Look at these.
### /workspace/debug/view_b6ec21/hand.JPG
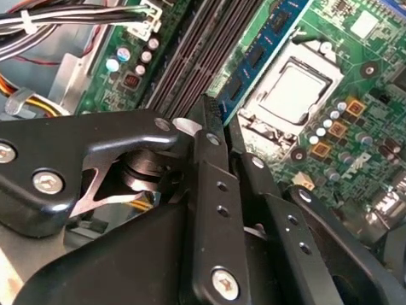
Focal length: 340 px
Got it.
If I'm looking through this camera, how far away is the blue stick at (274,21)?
6.1 in
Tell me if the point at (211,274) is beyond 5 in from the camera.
No
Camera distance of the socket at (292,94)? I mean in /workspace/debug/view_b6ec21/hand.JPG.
8.7 in
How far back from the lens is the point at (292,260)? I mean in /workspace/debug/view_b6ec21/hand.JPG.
3.2 in
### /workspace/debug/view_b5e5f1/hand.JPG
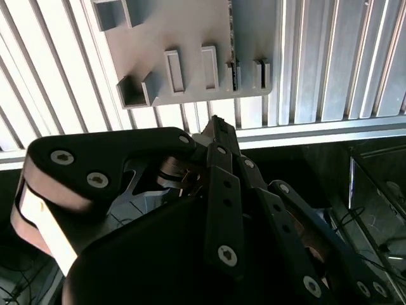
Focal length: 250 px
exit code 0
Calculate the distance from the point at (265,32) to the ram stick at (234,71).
2.4 in
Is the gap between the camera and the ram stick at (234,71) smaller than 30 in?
Yes
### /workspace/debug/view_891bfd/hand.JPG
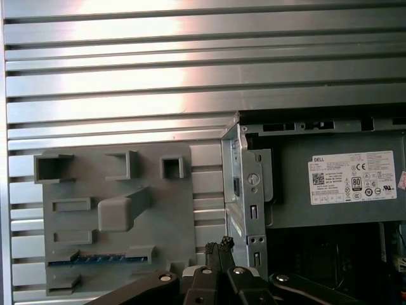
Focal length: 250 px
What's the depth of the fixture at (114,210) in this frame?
8.9 in
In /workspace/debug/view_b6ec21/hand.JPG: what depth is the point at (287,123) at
9.1 in
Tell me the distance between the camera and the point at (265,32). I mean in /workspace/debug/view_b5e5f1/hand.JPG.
12.1 in
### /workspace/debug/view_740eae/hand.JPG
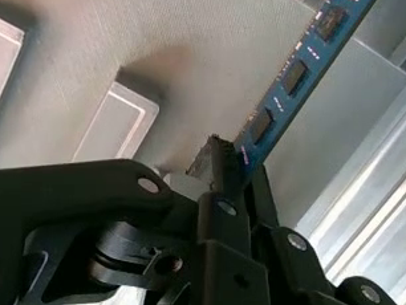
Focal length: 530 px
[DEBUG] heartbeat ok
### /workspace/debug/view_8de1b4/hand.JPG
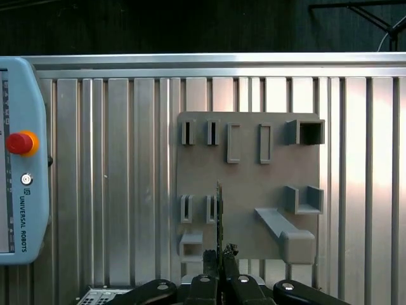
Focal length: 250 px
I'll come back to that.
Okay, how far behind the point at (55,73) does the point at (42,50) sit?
30.8 in
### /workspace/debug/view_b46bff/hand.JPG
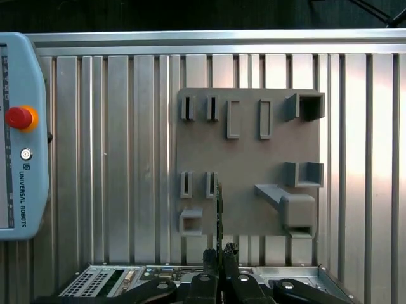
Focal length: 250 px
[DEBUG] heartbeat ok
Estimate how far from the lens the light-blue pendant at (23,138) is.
13.7 in
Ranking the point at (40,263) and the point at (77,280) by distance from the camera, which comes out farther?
The point at (40,263)
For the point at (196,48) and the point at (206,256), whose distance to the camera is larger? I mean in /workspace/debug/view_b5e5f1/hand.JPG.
The point at (196,48)
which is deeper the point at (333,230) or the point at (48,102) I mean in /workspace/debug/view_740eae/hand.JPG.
The point at (333,230)
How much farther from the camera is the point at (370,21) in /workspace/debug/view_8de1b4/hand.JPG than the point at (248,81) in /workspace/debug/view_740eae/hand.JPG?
36.1 in
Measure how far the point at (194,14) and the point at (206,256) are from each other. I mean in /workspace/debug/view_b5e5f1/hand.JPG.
11.9 in
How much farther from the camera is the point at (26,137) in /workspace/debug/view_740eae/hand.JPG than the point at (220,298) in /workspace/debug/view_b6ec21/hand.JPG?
4.9 in
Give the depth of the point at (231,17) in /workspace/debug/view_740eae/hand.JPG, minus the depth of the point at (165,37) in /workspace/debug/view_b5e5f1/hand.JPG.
-5.4 in
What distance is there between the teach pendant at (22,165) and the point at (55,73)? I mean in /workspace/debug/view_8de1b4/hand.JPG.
5.7 in
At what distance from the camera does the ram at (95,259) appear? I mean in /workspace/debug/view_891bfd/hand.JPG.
13.8 in
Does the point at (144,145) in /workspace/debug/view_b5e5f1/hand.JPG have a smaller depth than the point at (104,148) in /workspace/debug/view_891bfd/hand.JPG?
Yes
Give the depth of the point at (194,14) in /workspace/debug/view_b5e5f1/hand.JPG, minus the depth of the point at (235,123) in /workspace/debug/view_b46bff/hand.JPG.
-2.5 in
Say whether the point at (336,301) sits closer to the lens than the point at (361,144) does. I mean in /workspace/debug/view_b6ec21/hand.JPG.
Yes
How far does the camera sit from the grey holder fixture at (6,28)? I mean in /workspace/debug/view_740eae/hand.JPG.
6.4 in
